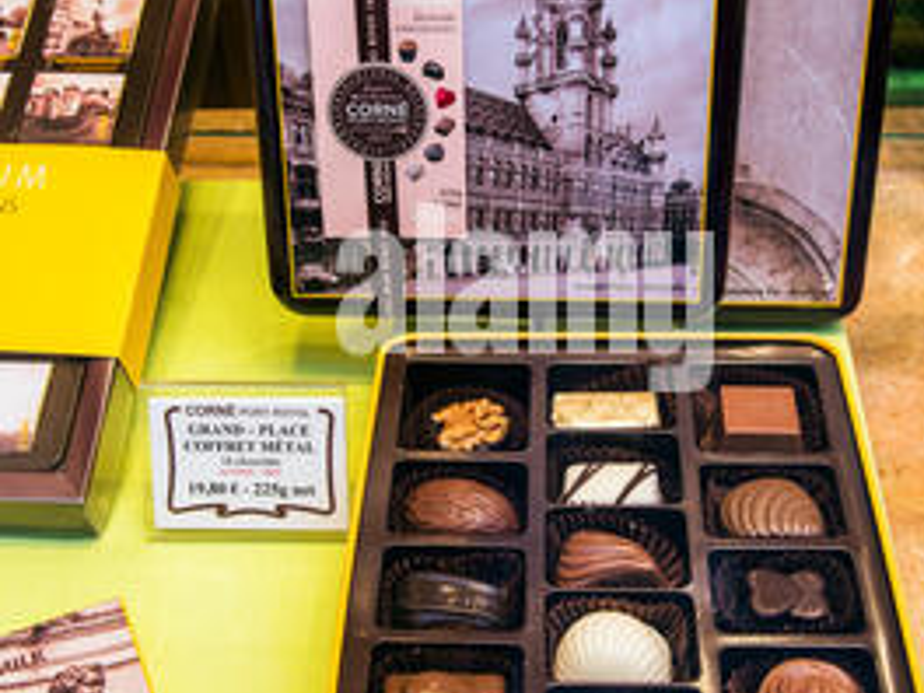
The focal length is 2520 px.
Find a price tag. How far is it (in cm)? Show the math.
Position in the image: (250, 463)
Endpoints: (152, 456), (344, 467)
Apparent span = √((344 - 152)² + (467 - 456)²) = 192 px
True span ≈ 5.6 cm
Depth = focal length · true span / apparent span = 2520 · 5.6 / 192 = 73.5 cm
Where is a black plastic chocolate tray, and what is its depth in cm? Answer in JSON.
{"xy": [677, 614], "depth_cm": 70.8}
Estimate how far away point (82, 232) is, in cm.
78.4
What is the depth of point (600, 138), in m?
0.756
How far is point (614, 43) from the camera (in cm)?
74.2
